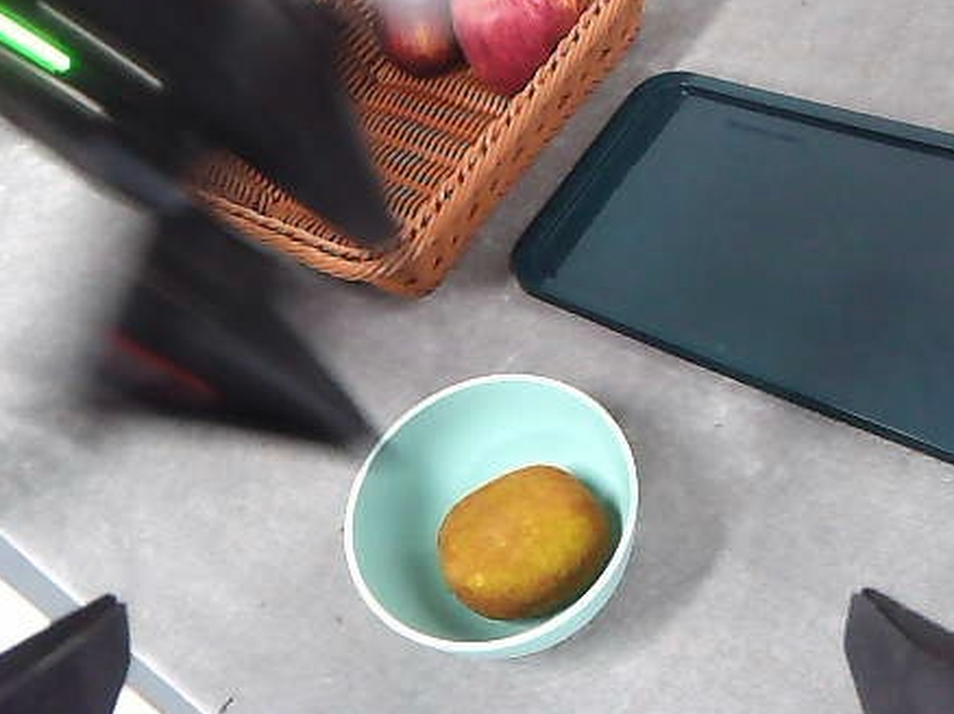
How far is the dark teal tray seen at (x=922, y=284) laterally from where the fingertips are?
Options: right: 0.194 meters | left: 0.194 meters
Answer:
right: 0.194 meters
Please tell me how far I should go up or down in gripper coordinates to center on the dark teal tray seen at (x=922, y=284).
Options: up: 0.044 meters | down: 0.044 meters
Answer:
down: 0.044 meters
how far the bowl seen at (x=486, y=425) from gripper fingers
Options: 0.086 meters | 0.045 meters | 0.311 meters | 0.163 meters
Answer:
0.311 meters
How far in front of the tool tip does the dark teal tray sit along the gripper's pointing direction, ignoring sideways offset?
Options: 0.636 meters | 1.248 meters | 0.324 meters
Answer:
0.324 meters
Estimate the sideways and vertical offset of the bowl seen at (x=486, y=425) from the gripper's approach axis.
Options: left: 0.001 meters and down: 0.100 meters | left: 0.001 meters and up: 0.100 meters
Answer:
left: 0.001 meters and down: 0.100 meters
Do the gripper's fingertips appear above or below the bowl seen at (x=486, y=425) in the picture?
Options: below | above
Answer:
below
